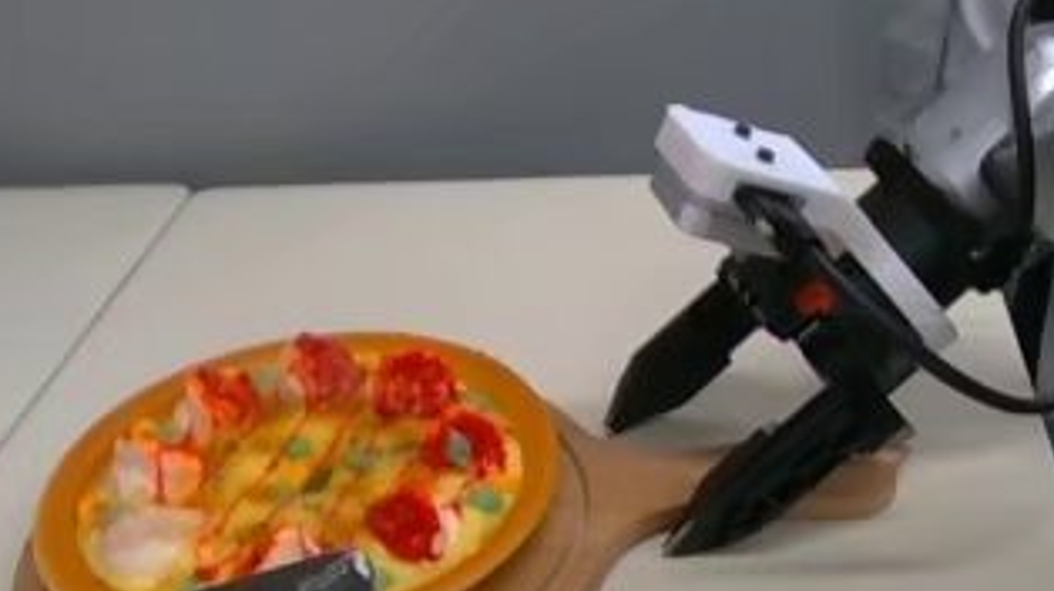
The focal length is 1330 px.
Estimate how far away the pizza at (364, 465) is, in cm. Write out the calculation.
True span ≈ 14.6 cm
Edge pixels: (92, 480), (521, 457)
Span in the image = √((521 − 92)² + (480 − 457)²) = 430 px
Depth = focal length × true span ÷ span in the image = 1330 × 14.6 ÷ 430 = 45.2 cm
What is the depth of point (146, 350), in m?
0.579
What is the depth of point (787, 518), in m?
0.458
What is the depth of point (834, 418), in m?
0.429
